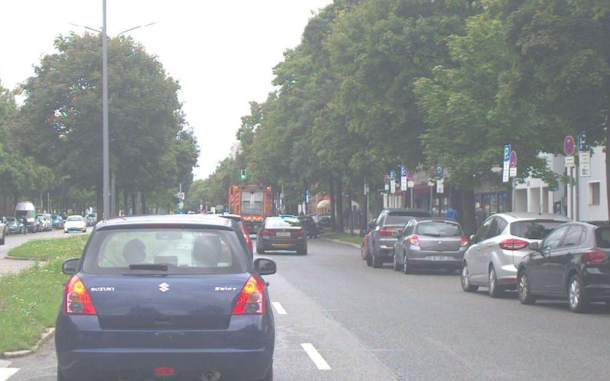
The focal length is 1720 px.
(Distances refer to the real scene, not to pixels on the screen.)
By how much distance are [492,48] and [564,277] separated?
19338 mm

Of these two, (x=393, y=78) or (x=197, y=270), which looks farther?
(x=393, y=78)

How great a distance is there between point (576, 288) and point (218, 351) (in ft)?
53.0

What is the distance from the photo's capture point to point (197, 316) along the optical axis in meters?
12.5

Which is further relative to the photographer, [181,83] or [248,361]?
[181,83]

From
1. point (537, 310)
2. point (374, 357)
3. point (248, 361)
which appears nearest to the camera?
point (248, 361)

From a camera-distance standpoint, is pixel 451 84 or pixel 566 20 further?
pixel 451 84

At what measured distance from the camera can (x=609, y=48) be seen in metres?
33.5

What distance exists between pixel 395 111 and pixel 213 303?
41170 mm

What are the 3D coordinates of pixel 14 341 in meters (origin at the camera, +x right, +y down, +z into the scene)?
(-3.04, 1.57, 17.84)

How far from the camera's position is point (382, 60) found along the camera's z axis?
2093 inches

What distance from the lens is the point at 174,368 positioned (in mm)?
12464

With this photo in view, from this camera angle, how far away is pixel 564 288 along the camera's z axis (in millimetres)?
28218

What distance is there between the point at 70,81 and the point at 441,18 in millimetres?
23600

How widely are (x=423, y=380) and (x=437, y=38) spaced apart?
1435 inches

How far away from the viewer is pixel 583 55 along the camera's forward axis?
33254 millimetres

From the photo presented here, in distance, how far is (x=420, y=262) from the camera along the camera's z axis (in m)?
44.9

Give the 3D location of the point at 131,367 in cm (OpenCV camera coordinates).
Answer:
(-125, 127, 1240)

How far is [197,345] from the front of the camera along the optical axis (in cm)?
1244

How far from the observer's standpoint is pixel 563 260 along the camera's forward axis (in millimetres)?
28393

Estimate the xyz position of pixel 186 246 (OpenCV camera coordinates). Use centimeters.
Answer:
(-87, 41, 1268)

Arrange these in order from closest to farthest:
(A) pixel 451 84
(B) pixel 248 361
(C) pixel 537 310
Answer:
(B) pixel 248 361 < (C) pixel 537 310 < (A) pixel 451 84

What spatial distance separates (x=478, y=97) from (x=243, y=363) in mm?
34292
